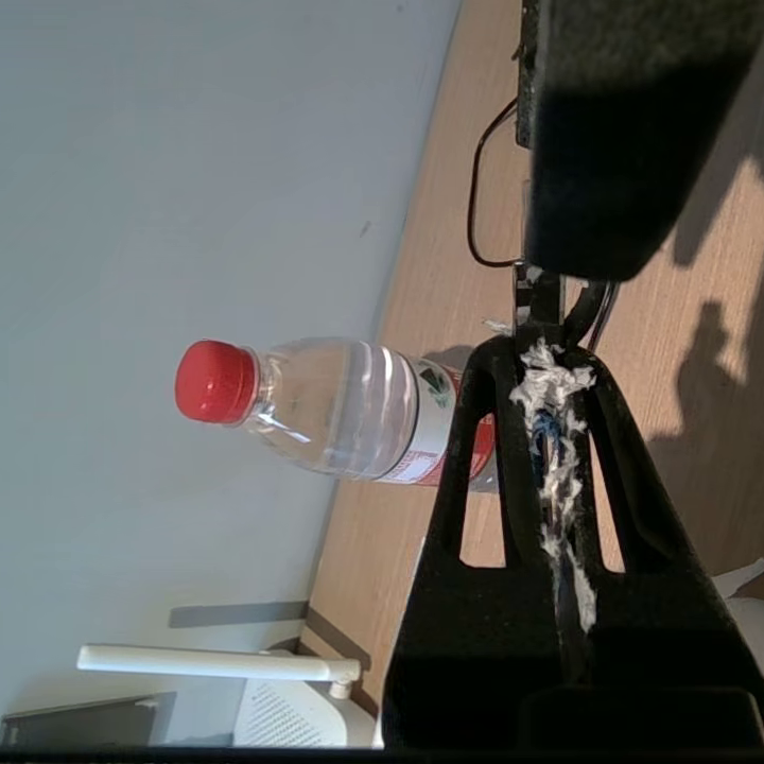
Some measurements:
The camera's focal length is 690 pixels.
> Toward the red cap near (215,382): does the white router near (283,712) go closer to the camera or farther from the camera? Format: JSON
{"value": "closer"}
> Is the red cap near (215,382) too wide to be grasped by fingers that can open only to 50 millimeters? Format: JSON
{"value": false}
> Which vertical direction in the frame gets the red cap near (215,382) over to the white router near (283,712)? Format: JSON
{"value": "down"}
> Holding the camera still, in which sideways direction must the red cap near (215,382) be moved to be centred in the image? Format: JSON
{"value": "right"}
